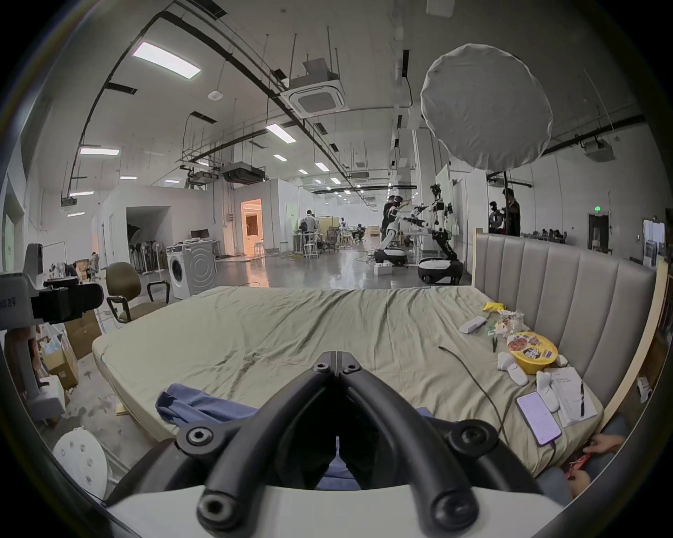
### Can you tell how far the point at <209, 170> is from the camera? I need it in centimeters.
Around 623.9 centimeters.

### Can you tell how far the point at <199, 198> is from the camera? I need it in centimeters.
Around 645.3 centimeters.

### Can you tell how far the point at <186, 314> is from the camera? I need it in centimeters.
Around 90.0 centimeters.

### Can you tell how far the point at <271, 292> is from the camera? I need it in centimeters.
Around 126.0 centimeters.

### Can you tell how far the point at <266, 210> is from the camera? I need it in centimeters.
Around 710.6 centimeters.

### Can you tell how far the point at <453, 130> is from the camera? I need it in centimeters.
Around 89.9 centimeters.

